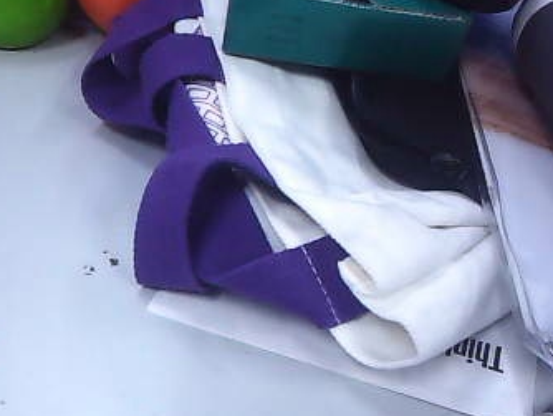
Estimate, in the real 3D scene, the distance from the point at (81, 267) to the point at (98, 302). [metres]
0.023
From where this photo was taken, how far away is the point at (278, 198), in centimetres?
29.5
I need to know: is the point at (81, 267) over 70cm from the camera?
no
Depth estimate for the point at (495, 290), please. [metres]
0.285
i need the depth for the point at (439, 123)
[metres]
0.342
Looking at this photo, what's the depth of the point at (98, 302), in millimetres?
300
